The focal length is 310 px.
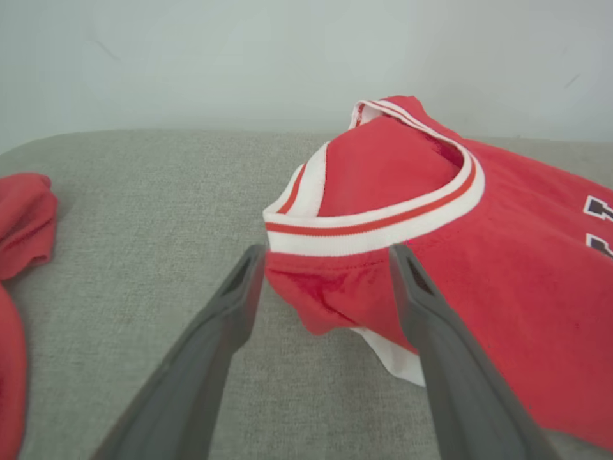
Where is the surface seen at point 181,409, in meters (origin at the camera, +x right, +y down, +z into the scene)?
(-0.024, 0.034, 0.058)

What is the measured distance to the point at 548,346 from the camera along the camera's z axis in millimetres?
105

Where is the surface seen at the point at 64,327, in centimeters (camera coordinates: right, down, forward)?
(-11.4, 4.6, 14.8)

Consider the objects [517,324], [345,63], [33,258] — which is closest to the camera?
[517,324]

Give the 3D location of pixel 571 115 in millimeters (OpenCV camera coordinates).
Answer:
(352, -154, 387)

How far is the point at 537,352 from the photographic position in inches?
4.10

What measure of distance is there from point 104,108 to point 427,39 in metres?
0.389

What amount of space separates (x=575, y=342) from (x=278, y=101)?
369 millimetres

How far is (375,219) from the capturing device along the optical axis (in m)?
0.120

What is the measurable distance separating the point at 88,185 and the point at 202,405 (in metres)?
0.208

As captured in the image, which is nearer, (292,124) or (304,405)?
(304,405)

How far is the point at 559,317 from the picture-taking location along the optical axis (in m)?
0.108

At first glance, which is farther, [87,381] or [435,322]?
[87,381]

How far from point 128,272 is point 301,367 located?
0.104 m

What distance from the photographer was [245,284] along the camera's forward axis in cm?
8.6

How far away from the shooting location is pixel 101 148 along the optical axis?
250 millimetres

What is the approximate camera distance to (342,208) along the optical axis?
0.135 m

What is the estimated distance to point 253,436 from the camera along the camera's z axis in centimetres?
11.6

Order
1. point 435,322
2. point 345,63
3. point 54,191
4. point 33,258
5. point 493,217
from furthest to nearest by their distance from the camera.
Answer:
point 345,63 > point 54,191 > point 33,258 > point 493,217 > point 435,322

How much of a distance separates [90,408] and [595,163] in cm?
35.8

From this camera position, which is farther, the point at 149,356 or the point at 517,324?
the point at 149,356

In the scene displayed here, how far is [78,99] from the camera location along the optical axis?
387 millimetres

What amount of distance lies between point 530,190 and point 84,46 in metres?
0.439
